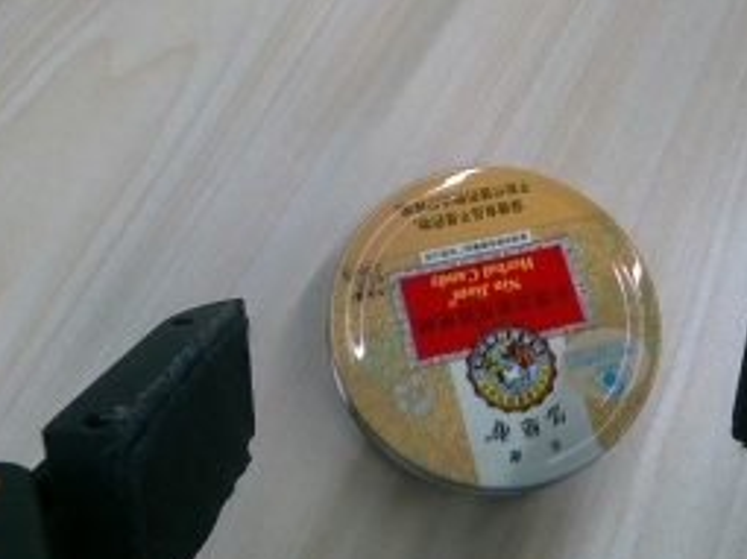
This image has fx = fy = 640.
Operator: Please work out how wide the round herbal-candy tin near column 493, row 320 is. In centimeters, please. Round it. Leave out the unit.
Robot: 7
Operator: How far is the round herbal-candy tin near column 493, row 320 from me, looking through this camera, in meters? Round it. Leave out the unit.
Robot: 0.13
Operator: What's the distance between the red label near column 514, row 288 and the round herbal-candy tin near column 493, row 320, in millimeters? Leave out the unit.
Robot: 9
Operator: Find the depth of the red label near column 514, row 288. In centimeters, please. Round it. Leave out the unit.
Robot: 14
